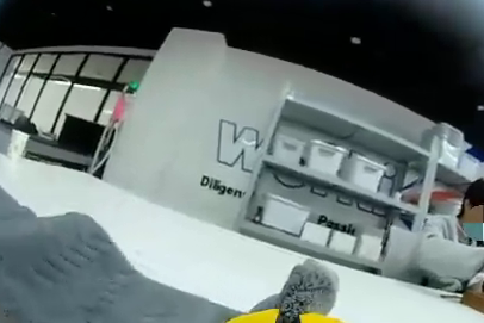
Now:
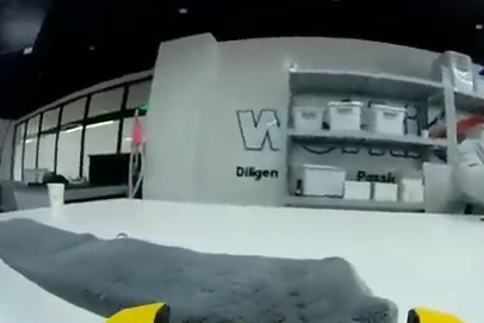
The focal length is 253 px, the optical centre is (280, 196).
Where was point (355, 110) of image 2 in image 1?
[337, 155]
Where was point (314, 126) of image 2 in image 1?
[291, 159]
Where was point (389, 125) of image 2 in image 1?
[365, 179]
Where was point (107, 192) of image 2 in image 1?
[70, 158]
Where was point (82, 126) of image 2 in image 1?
[71, 83]
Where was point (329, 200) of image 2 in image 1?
[284, 236]
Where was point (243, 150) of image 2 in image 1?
[215, 161]
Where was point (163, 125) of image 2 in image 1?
[147, 110]
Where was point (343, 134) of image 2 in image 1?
[318, 175]
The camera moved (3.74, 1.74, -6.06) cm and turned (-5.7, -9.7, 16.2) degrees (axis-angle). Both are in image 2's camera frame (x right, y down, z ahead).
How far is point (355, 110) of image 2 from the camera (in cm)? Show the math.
Same point in image 1: (337, 155)
Lens distortion: too large to triangulate
Depth by eye: about 189.4 cm
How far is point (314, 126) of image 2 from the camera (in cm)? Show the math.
Same point in image 1: (291, 159)
Lens distortion: small
Corrected for the turn = (291, 159) rotated by (5.7, 9.7, -16.2) degrees = (320, 124)
Shift in x = 320 - 314 = 6 px, too small to triangulate
Depth by eye: about 214.8 cm
